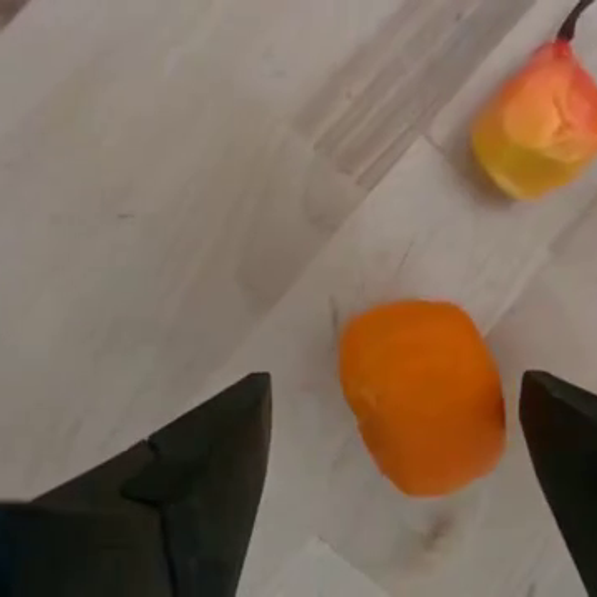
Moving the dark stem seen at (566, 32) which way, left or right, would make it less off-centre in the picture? Left.
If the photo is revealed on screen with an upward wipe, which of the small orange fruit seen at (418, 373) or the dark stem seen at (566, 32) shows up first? The small orange fruit.
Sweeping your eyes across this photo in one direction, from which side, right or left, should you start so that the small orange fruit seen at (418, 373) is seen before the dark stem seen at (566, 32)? Left.
